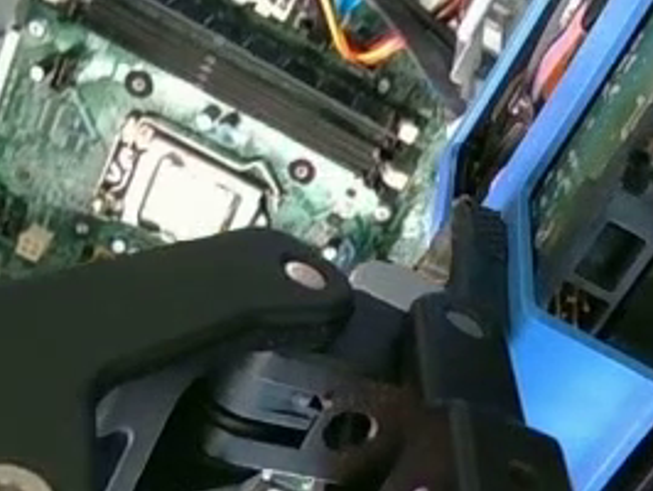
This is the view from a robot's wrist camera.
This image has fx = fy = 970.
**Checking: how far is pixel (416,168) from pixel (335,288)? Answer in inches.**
12.5 in.

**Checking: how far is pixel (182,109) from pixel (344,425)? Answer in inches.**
13.3 in.

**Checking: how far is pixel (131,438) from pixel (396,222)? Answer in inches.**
13.7 in.

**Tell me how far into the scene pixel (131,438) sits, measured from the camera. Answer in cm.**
9.3 cm.

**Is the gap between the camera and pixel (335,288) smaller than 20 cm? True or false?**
True.

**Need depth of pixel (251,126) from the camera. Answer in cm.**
43.0 cm.

